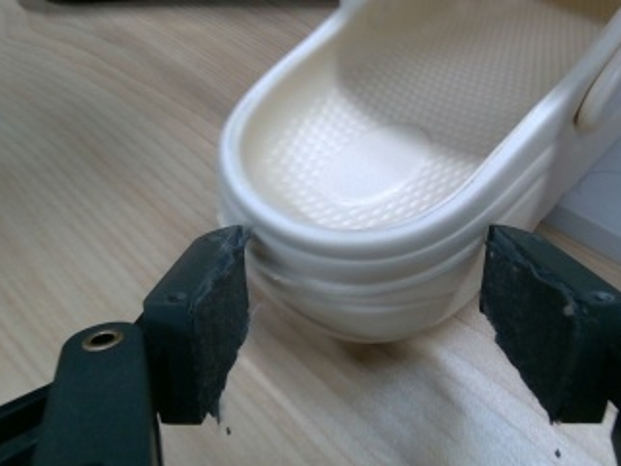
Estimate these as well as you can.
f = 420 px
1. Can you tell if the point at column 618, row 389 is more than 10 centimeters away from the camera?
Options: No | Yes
No
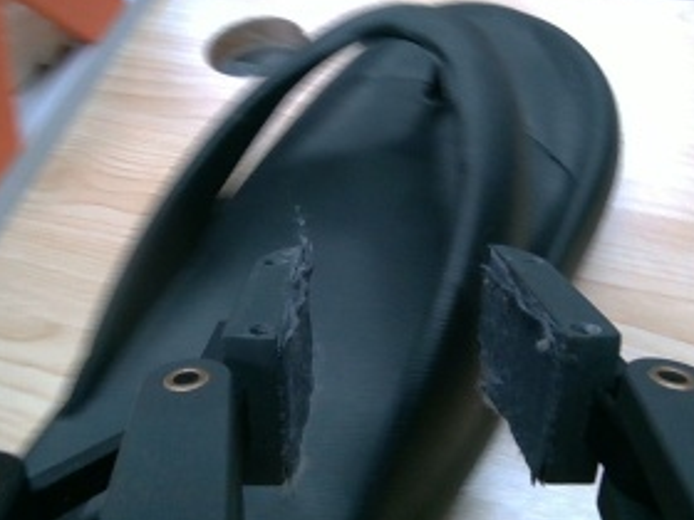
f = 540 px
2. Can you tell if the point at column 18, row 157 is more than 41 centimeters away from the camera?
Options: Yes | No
No
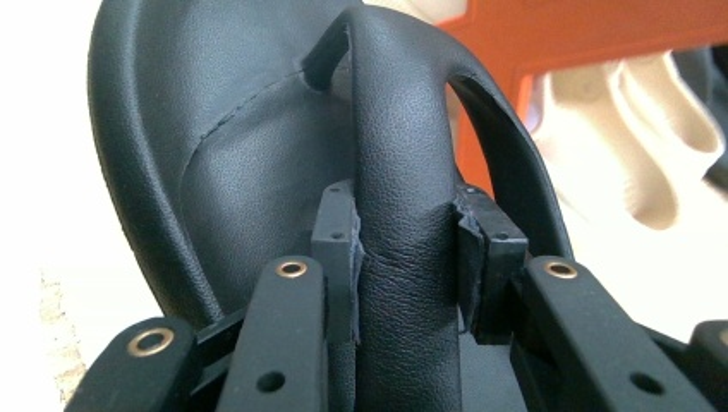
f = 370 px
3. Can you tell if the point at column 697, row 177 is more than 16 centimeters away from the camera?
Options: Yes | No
Yes
